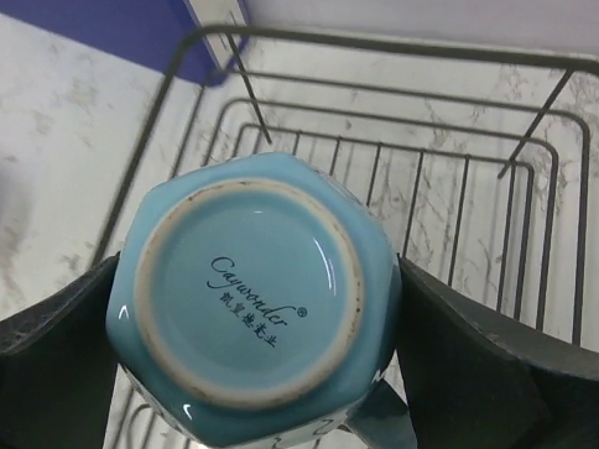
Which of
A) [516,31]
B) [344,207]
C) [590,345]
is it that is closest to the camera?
[344,207]

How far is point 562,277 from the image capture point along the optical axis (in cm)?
32.9

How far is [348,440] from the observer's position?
0.32 meters

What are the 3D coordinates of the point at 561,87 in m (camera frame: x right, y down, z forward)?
(0.141, -0.074, 0.267)

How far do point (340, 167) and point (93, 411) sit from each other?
294 millimetres

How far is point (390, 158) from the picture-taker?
372 millimetres

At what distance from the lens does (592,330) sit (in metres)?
0.32

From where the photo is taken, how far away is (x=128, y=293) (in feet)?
0.32

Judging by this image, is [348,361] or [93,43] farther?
[93,43]

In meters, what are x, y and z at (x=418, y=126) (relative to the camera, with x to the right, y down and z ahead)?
(0.092, -0.076, 0.377)

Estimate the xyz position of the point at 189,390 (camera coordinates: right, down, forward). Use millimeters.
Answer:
(-21, 32, 93)

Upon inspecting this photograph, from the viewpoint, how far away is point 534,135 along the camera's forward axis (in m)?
0.36

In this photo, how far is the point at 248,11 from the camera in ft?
1.36

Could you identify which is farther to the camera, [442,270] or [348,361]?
[442,270]

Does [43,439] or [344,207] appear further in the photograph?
[344,207]

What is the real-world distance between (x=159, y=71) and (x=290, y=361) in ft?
1.28

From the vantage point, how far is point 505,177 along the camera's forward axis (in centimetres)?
35.6

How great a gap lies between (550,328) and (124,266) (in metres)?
0.30

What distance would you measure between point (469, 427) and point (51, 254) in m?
0.38

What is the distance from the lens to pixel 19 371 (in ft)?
0.24

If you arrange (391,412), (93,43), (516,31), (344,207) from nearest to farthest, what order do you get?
1. (344,207)
2. (391,412)
3. (516,31)
4. (93,43)

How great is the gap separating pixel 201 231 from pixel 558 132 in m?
0.34

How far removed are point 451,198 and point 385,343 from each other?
0.27 meters
